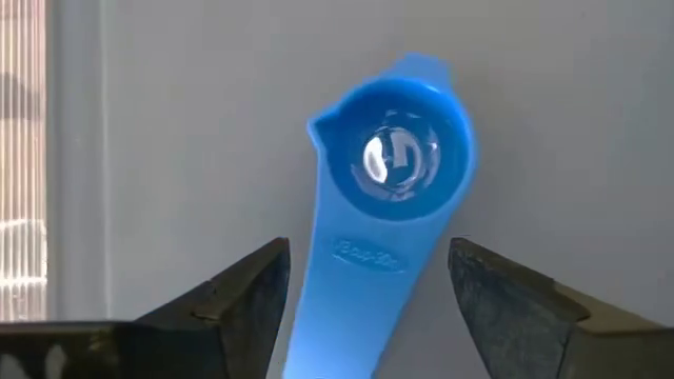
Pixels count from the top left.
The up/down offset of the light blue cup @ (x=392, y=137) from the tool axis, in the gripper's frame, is 0.035 metres up.
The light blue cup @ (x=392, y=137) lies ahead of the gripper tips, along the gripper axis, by 0.015 metres.
